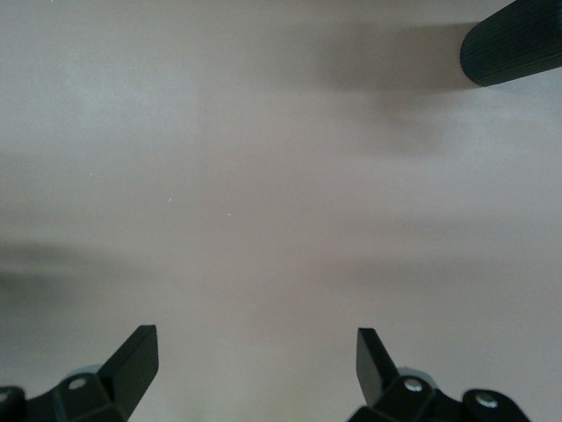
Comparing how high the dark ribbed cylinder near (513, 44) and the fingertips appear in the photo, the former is higher.
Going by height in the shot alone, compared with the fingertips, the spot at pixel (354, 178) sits higher.
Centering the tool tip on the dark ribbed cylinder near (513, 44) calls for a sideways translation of 0.284 metres to the right.
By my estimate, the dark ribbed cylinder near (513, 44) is 0.397 metres from the camera.
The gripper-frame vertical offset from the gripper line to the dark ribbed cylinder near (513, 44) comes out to 0.229 metres up.
